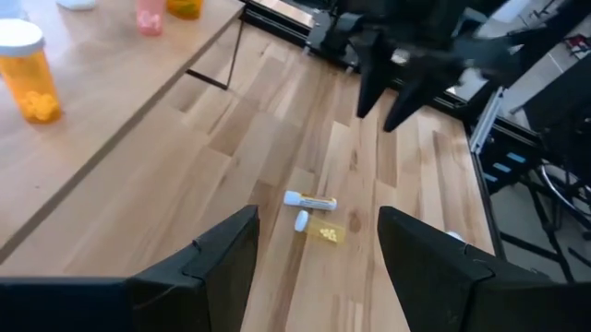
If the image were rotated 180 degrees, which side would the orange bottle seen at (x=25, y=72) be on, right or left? right
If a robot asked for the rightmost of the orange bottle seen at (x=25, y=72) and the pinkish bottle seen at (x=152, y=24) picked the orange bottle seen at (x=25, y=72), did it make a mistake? yes
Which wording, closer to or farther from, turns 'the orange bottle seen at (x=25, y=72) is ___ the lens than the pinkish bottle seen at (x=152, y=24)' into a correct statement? closer to
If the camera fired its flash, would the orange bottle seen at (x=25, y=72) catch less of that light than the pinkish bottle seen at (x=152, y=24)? no
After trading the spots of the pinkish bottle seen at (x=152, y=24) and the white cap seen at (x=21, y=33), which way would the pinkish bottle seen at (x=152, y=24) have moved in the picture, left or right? left
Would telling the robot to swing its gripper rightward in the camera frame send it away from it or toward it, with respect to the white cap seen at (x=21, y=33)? away from it
